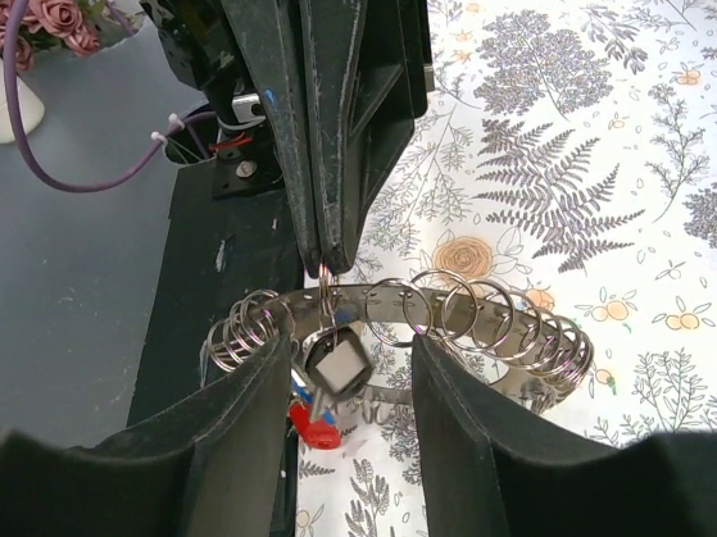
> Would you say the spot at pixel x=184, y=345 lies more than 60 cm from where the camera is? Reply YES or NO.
NO
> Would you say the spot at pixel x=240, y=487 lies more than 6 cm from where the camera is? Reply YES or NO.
YES
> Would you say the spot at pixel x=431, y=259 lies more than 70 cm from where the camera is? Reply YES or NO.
NO
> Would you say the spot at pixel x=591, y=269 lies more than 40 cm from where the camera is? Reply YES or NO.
NO
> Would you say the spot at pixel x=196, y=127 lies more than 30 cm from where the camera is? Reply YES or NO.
YES
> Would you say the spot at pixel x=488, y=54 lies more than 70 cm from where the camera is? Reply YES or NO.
NO
